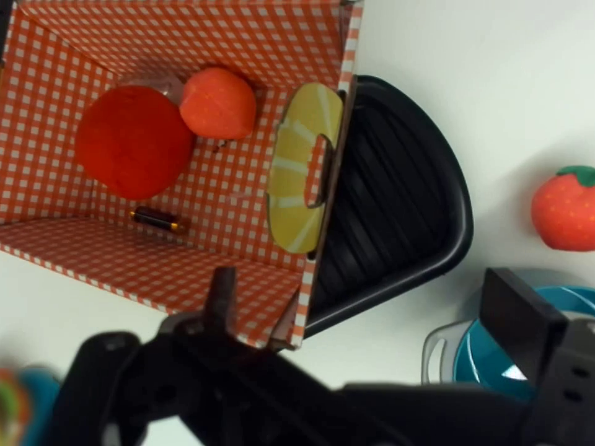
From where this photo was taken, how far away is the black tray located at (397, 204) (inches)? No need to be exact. 14 inches
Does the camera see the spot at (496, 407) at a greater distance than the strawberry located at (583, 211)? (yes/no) no
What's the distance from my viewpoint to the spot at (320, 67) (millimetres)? 288 millimetres
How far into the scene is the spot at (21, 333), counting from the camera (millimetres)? 472 millimetres
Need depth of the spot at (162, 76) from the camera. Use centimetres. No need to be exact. 37 centimetres
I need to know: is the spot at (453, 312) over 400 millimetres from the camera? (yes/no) no
